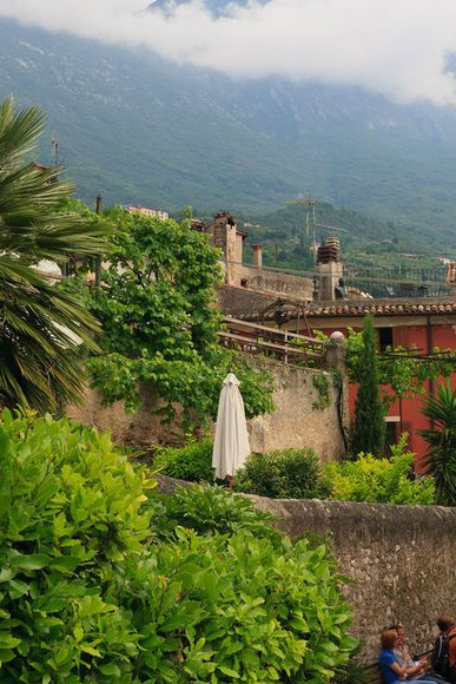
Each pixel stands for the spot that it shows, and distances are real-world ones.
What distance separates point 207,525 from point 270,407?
41.0 feet

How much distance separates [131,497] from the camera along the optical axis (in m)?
4.70

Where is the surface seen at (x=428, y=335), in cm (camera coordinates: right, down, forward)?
(633, -21, 3341)

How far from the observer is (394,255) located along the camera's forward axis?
240 ft

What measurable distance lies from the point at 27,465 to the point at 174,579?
116 centimetres

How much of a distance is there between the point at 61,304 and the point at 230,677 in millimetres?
6540

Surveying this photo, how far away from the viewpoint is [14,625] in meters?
4.22

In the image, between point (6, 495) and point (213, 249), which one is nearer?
point (6, 495)

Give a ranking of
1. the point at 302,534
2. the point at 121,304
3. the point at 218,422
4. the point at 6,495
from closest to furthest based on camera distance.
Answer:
the point at 6,495 → the point at 302,534 → the point at 218,422 → the point at 121,304

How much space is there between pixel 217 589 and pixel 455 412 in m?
14.5

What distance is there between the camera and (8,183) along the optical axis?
36.6 feet

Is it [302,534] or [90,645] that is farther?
[302,534]

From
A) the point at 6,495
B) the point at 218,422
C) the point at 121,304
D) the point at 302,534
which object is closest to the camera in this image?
the point at 6,495

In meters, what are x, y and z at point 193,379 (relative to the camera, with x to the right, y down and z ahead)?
(-0.59, 0.64, 18.32)

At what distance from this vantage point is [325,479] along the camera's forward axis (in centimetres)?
1761

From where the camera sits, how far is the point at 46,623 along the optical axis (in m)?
4.21

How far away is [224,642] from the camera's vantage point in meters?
5.01

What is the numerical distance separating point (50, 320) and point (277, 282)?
35.3 m

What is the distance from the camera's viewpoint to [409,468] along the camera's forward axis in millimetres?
20441

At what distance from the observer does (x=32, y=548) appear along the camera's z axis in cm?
435

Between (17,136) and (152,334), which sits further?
(152,334)

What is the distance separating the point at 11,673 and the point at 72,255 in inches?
314

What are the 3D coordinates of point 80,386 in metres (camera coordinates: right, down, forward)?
(-1.61, 0.48, 11.66)
